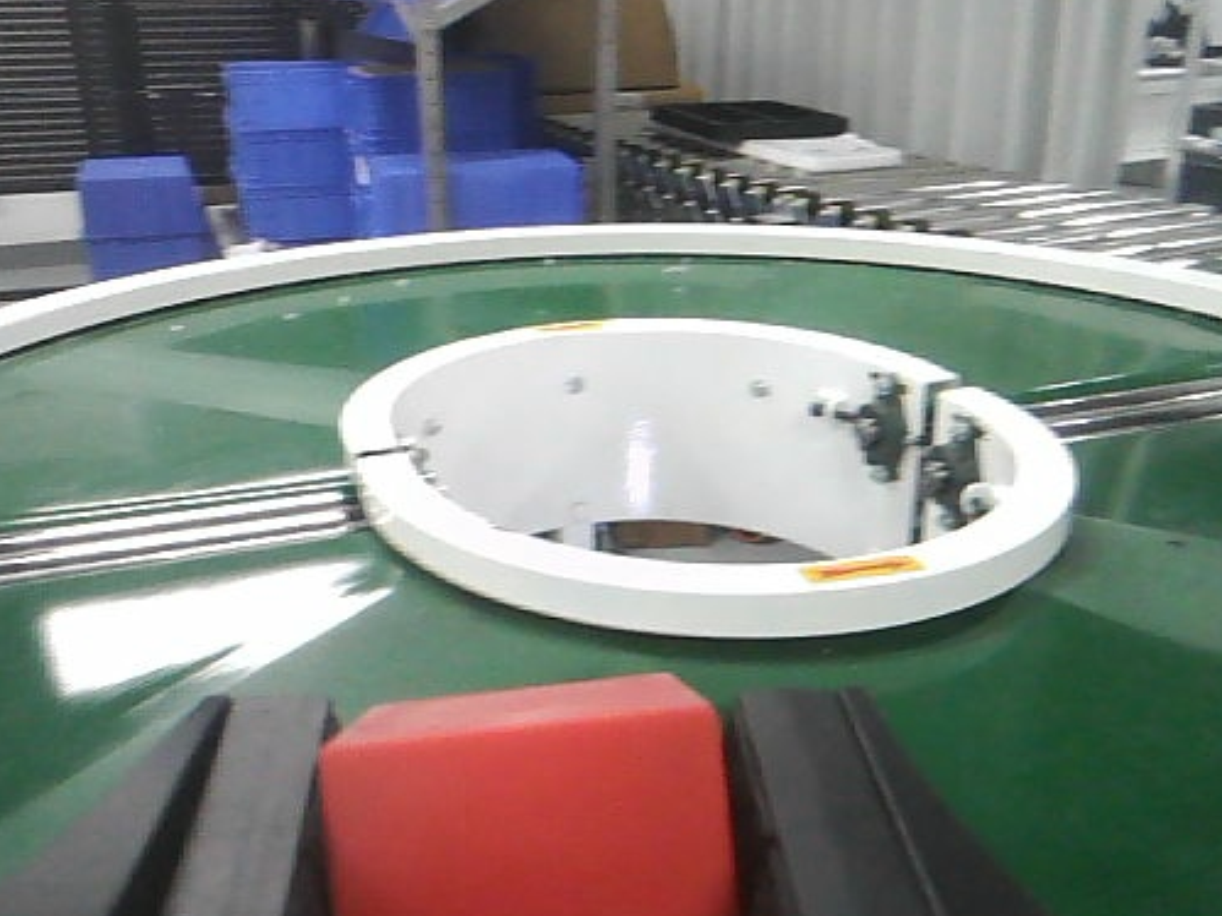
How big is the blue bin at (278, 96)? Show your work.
Physical size ≈ 32.3 cm
Opposite edges: (228, 96), (341, 96)
Size in the image = 341 - 228 = 113 px
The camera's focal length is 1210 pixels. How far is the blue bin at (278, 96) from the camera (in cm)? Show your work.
Depth = focal length * physical size / size in the image = 1210 * 32.3 / 113 = 345.9 cm
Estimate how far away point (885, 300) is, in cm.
155.9
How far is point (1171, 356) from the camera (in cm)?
131.1
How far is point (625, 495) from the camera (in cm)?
137.7
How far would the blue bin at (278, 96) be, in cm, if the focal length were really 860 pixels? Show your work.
Depth = focal length * physical size / size in the image = 860 * 32.3 / 113 = 245.8 cm
